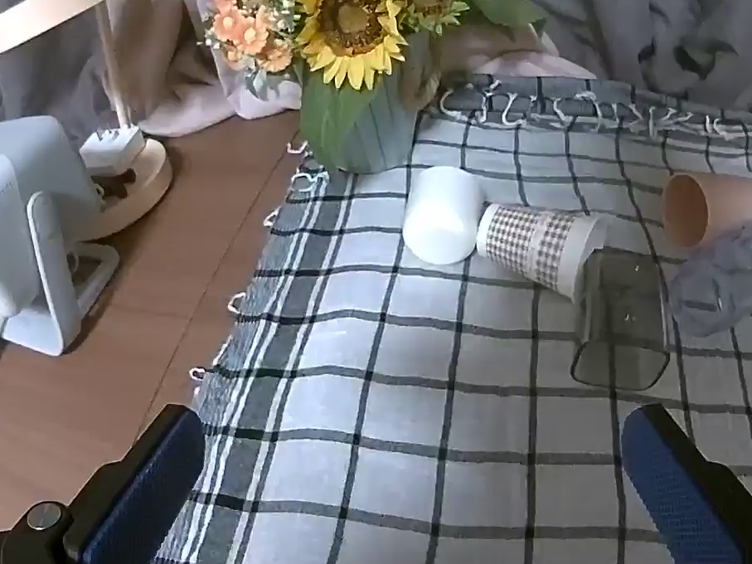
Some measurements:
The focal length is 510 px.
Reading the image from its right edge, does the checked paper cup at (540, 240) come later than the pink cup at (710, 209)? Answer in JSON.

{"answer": "yes"}

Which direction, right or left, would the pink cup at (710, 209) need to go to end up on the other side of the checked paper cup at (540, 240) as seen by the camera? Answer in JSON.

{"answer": "left"}

